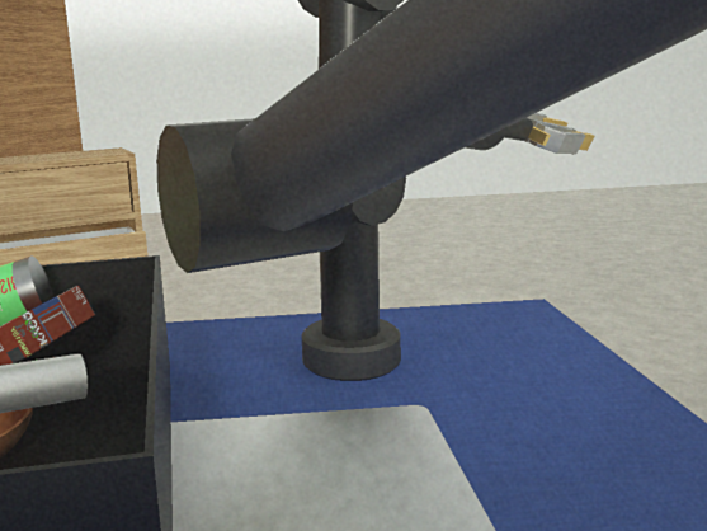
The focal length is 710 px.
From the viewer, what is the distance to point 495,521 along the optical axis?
48.7 centimetres

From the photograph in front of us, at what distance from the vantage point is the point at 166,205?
38.7 cm

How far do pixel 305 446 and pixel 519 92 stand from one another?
1.337 feet

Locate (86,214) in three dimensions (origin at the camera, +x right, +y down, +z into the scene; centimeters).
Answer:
(-64.5, -12.5, 167.5)

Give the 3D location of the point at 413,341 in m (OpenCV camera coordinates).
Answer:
(0.065, 0.083, 0.799)

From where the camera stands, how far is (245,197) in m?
0.345

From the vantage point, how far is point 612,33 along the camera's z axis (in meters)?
0.210

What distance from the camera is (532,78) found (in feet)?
0.759

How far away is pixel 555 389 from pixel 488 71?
0.499 m

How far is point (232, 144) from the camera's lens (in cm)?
35.0

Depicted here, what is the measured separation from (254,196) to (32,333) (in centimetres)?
27.2

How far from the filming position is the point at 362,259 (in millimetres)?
688

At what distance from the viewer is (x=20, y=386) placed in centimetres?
38.7
